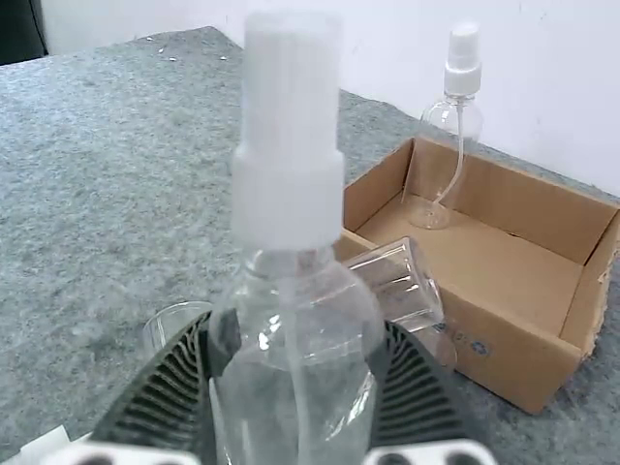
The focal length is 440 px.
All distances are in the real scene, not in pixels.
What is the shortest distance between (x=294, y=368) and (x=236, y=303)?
21 millimetres

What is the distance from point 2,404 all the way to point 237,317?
0.261 meters

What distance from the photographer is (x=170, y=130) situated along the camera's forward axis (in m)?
0.549

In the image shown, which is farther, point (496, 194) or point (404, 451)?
point (496, 194)

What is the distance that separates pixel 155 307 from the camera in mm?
338

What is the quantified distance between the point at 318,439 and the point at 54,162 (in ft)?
1.569

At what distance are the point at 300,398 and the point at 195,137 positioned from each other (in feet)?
1.604

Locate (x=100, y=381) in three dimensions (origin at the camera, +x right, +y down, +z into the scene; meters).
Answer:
(-0.143, 0.097, 0.288)

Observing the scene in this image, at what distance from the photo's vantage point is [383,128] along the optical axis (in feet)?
2.010

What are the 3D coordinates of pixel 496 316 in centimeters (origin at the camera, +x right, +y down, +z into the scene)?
(11.0, 5.2, 27.2)

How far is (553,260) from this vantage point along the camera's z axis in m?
0.415

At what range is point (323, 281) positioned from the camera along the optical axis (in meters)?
0.102

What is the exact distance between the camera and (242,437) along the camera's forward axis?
0.114 meters

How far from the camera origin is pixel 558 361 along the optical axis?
26.0cm

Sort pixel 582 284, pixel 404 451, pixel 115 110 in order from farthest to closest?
pixel 115 110
pixel 582 284
pixel 404 451

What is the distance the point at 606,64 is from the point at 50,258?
0.566 meters

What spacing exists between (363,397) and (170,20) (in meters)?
0.990

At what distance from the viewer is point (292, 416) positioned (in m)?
0.110

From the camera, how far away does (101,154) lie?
494 mm

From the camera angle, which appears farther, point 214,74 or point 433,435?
point 214,74

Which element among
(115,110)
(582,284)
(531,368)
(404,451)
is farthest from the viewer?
(115,110)

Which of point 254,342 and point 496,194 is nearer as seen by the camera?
point 254,342

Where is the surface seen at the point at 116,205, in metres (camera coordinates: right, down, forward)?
(-0.197, -0.027, 0.427)
